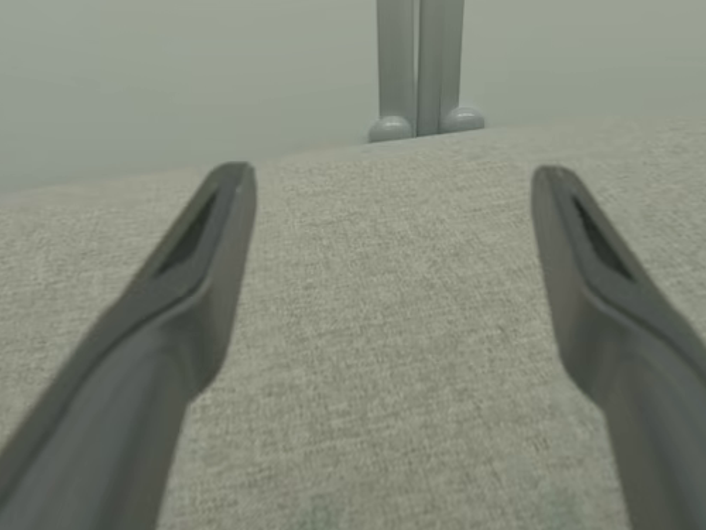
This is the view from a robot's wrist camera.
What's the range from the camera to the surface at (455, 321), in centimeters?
Around 18.8 centimeters.

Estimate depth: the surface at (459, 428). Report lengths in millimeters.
Around 159 millimeters.

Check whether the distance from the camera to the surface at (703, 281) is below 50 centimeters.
Yep.

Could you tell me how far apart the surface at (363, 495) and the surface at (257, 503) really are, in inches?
Around 0.8 inches.

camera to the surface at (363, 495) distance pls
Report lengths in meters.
Around 0.147 meters.

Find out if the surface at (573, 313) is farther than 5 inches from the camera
Nope.

